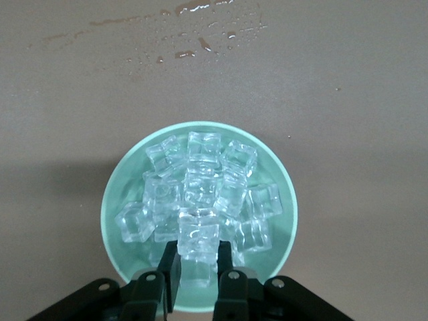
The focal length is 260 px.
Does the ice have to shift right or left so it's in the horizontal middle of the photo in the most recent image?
right

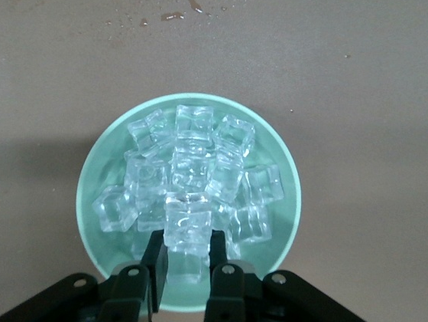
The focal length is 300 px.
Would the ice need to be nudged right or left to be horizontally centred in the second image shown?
right

